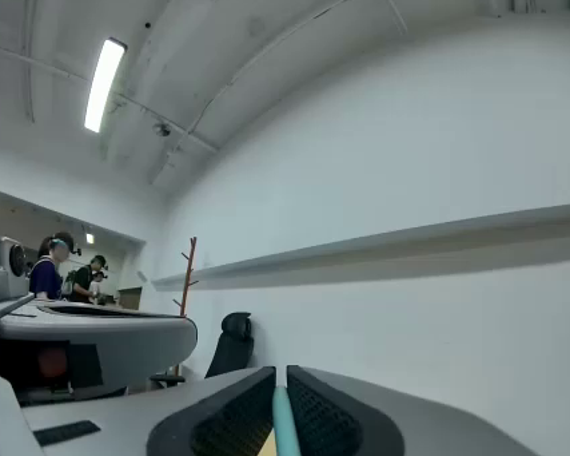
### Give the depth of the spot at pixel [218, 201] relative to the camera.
about 6.5 feet

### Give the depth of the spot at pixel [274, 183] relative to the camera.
about 4.8 feet

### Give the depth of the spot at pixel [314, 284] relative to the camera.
about 3.7 feet

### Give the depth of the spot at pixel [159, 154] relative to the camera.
about 9.6 feet

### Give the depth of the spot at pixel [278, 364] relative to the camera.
about 3.3 feet

